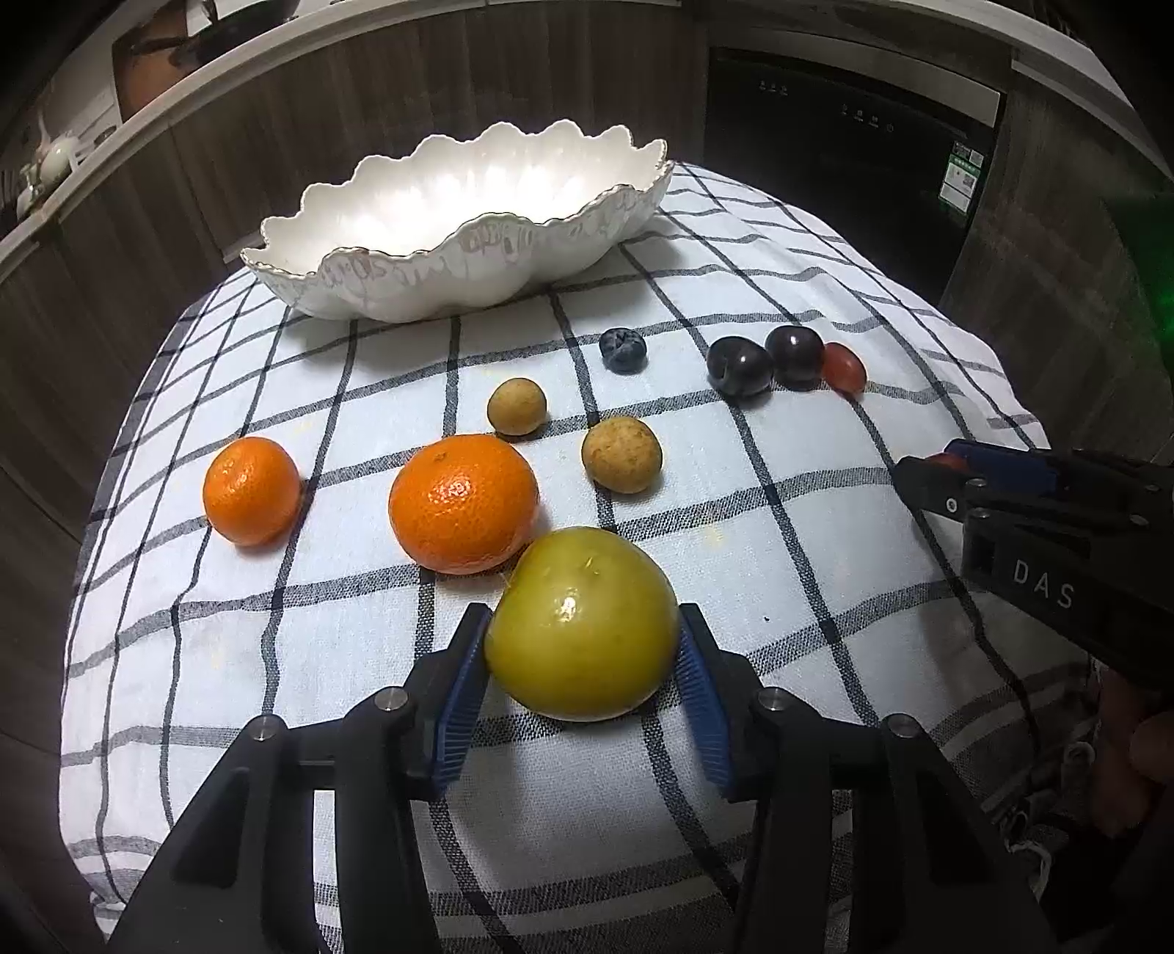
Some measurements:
If the smaller orange @ column 250, row 481 and the yellow-green fruit @ column 580, row 641 were packed into a tray keeping their left-to-right order from the photo, which end would the yellow-green fruit @ column 580, row 641 go in, left or right? -> right
Which way, leftward or rightward in the camera's view, must the smaller orange @ column 250, row 481 be slid to knock into the yellow-green fruit @ column 580, row 641? -> rightward
